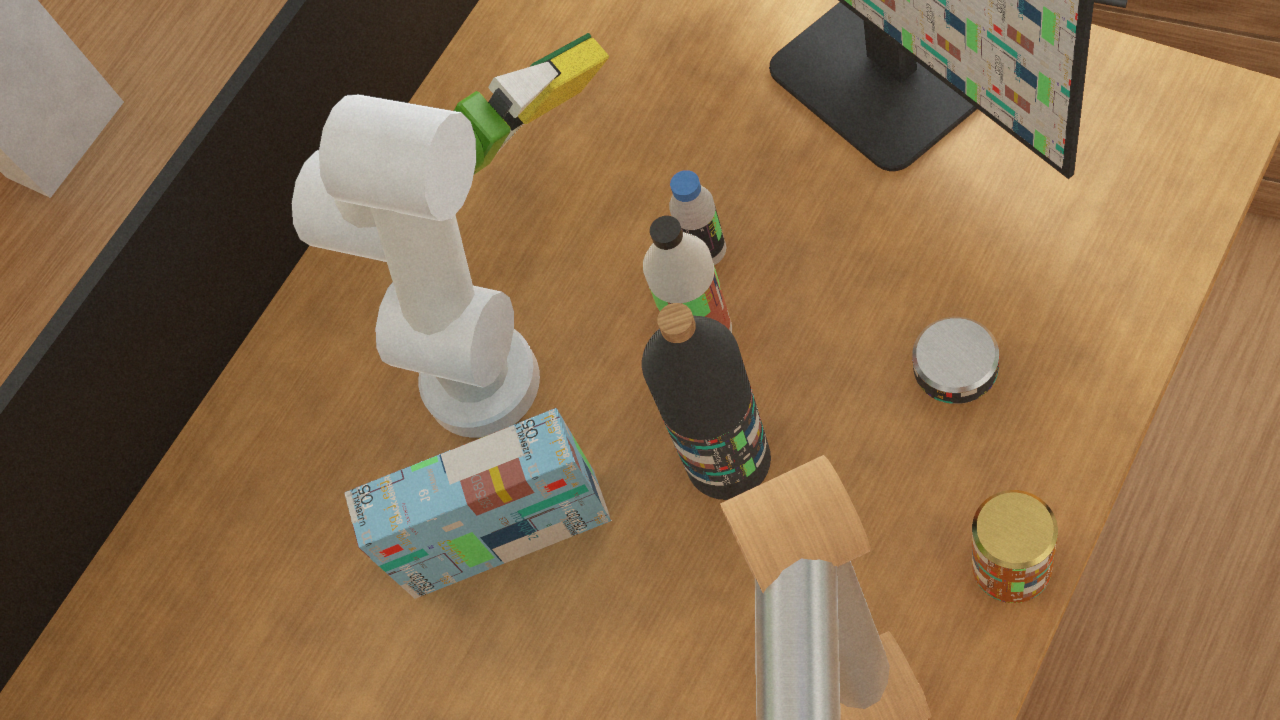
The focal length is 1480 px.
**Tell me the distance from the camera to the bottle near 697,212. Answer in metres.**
approximately 1.53 metres

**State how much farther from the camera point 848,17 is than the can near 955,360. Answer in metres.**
approximately 0.24 metres

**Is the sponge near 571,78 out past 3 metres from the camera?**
nope

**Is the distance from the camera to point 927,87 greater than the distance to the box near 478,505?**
yep

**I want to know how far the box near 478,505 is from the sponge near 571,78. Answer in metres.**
approximately 0.48 metres

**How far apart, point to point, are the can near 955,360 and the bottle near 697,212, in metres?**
approximately 0.30 metres

